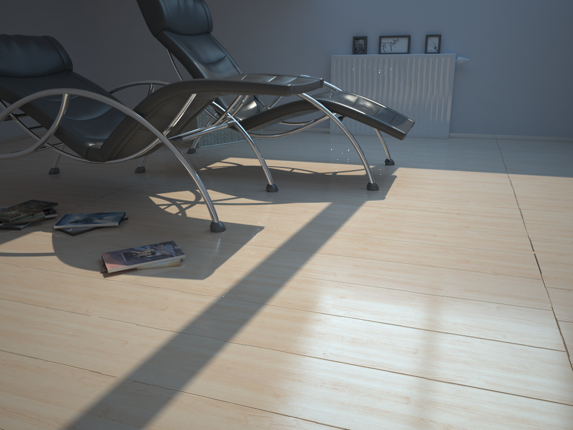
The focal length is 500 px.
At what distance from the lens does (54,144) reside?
10.0 feet

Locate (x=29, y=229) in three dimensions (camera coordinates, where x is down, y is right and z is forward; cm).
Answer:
(7, -129, 249)

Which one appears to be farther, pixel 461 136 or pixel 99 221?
pixel 461 136

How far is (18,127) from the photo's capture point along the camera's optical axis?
203 inches

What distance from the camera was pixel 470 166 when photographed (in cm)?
373

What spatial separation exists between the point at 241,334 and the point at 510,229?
1.53 m

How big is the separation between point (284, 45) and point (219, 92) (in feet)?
10.6

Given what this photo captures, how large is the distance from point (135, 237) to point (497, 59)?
152 inches

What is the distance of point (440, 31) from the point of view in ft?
15.5

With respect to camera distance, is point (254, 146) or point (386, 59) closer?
point (254, 146)

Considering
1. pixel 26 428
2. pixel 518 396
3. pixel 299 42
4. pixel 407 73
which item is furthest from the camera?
pixel 299 42

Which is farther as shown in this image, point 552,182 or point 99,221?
point 552,182

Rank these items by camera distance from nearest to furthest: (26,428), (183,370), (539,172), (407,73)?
(26,428) → (183,370) → (539,172) → (407,73)

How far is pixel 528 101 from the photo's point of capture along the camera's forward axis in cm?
466

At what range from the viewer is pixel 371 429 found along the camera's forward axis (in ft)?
3.74

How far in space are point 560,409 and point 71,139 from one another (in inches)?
96.4

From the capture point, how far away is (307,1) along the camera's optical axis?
199 inches

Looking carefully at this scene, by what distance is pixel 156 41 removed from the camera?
5.72 meters

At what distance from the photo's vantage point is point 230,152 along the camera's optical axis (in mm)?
4353

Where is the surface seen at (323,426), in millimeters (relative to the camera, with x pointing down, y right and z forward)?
(490, 86, 1152)

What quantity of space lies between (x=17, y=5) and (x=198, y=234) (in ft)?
13.6

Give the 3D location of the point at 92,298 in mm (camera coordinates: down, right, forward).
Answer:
(297, -695, 1775)

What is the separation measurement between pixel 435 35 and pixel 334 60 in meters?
0.98
